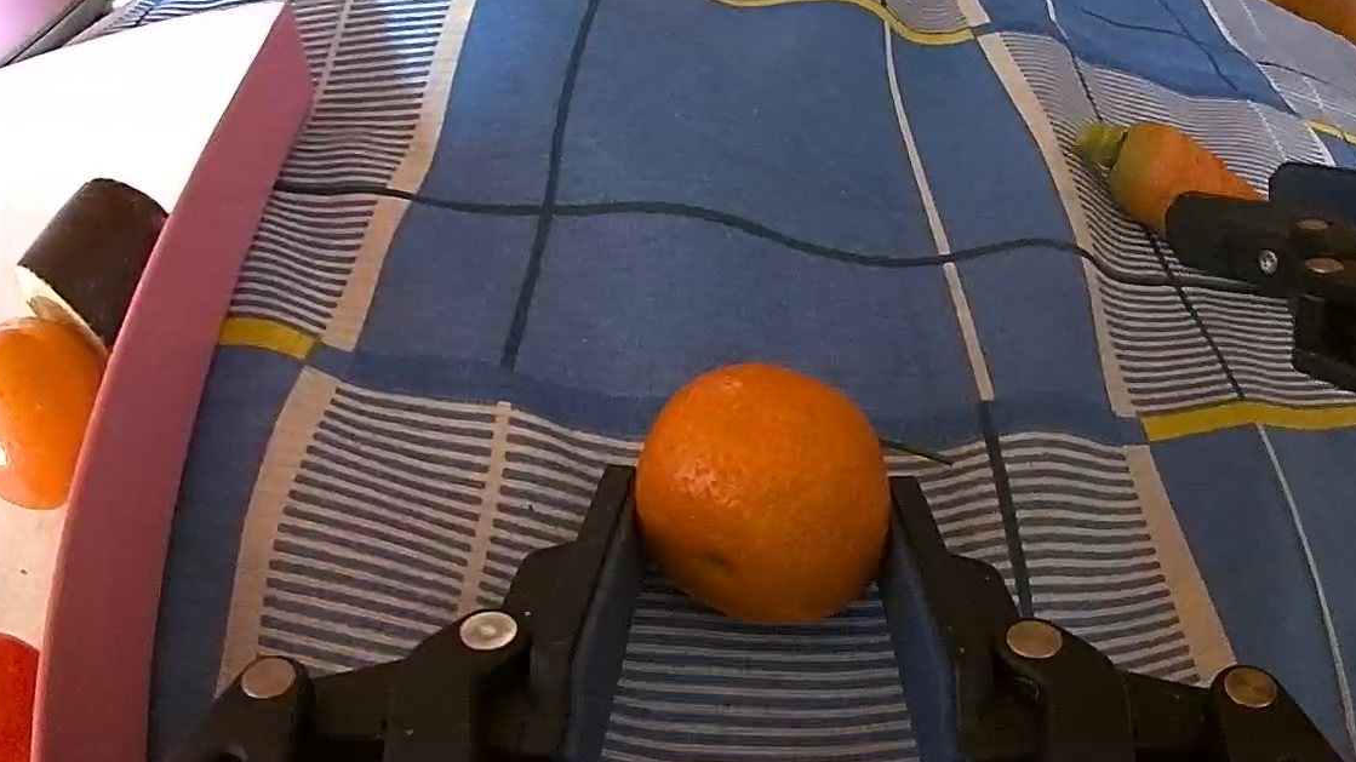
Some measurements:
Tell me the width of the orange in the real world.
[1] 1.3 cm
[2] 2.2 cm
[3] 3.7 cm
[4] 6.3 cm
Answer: [3] 3.7 cm
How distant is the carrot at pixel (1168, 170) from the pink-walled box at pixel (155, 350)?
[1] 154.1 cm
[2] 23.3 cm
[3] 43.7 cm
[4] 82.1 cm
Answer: [2] 23.3 cm
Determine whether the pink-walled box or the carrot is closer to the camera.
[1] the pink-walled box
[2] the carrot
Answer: [1] the pink-walled box
